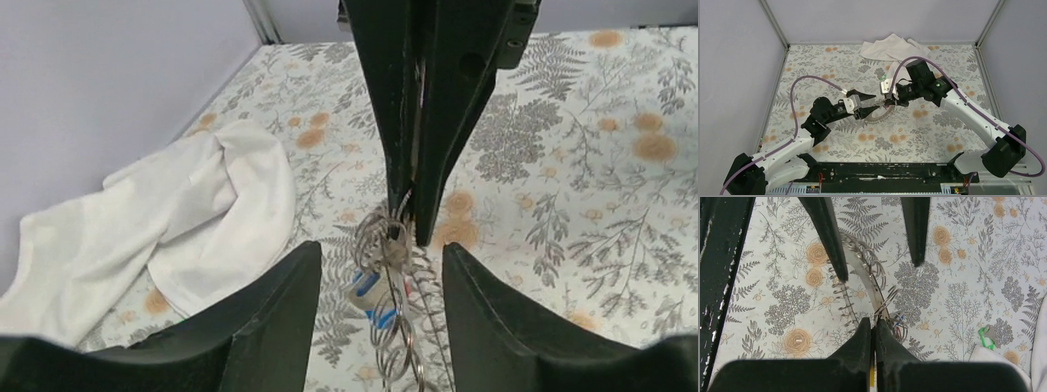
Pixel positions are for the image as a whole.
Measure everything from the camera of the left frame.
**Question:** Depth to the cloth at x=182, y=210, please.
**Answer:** Around 20.7 in.

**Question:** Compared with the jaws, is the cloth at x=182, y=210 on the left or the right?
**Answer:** Left.

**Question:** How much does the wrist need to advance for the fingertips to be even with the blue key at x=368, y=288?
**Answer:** Around 0.3 in.

